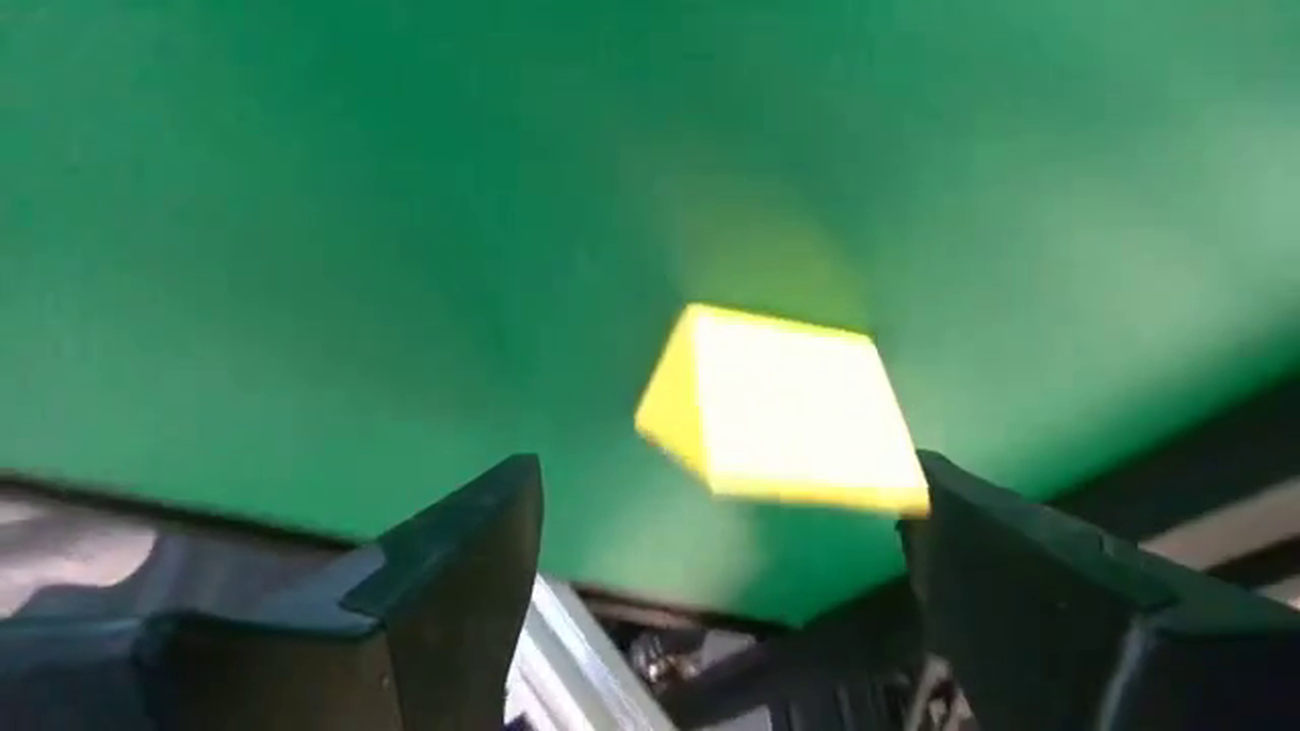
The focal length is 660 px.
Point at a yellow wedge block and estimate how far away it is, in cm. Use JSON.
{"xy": [783, 407], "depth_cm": 9.6}
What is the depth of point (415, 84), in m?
0.076
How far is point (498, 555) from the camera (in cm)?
8.5
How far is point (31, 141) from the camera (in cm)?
7.8
